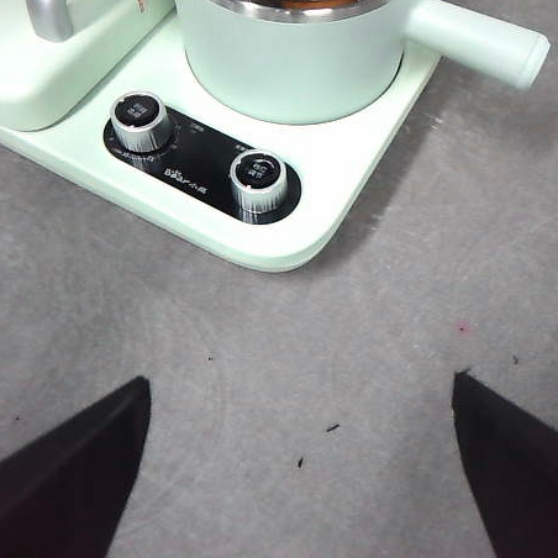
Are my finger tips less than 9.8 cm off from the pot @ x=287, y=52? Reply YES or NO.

NO.

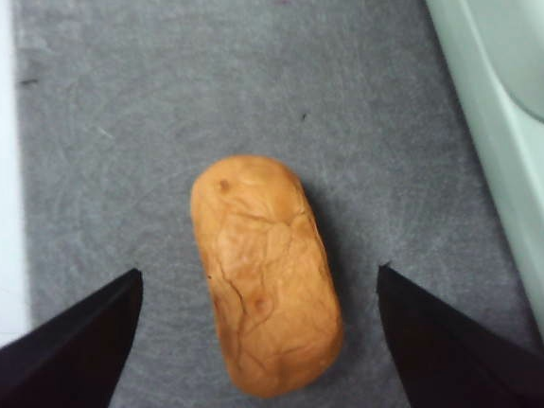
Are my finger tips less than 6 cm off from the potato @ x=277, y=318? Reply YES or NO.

YES.

